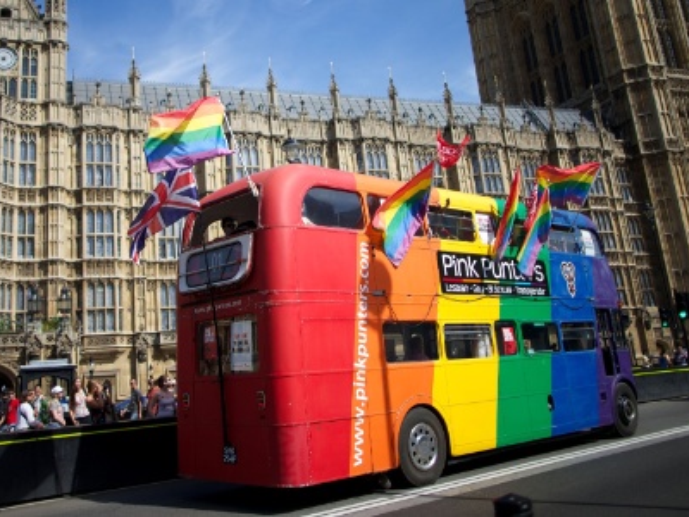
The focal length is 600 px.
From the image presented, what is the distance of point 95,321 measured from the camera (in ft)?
96.1

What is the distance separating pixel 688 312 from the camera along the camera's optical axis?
26093 millimetres

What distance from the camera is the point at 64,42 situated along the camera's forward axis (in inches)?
1257

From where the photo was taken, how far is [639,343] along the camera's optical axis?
1835 inches

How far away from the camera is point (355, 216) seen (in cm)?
960

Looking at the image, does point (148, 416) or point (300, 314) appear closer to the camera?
point (300, 314)

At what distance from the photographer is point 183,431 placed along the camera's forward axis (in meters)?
9.31

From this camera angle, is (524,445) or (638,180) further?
(638,180)

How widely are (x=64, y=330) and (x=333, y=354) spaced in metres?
22.1

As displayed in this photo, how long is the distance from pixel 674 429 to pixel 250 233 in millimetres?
10979

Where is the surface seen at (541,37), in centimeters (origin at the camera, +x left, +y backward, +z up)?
(-1962, -6255, 2228)

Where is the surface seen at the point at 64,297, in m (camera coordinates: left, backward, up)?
(11.25, -22.86, -1.56)

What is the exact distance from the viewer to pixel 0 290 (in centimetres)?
2749

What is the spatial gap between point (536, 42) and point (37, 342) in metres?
55.9

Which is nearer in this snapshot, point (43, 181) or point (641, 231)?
point (43, 181)

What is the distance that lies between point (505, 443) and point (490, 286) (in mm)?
2788

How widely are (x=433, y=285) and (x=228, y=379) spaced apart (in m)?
3.85

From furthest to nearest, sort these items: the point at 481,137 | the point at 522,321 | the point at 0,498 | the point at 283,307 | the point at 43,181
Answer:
the point at 481,137, the point at 43,181, the point at 522,321, the point at 0,498, the point at 283,307

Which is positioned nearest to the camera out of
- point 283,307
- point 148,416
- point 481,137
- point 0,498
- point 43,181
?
point 283,307

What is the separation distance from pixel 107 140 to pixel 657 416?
28.3 metres

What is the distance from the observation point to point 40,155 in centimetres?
3014

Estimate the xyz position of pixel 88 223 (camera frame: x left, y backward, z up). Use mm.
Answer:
(13577, -30320, 1876)

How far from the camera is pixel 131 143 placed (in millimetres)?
32541
